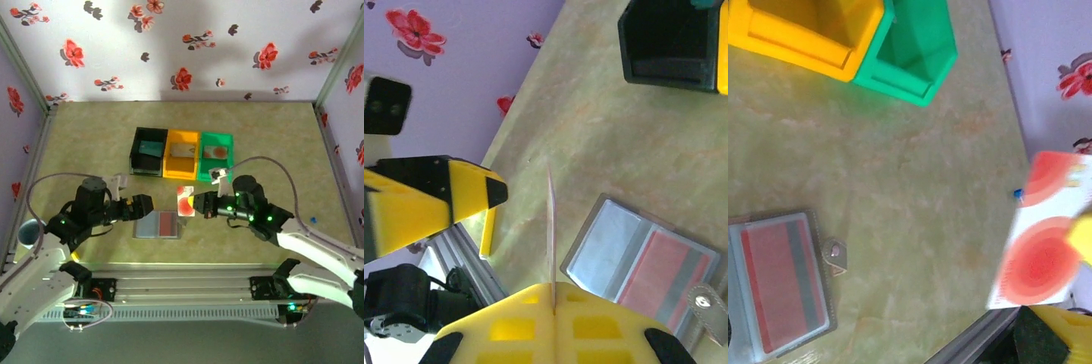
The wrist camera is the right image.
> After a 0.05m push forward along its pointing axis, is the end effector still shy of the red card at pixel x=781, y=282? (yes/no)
yes
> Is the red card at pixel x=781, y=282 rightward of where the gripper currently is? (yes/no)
no
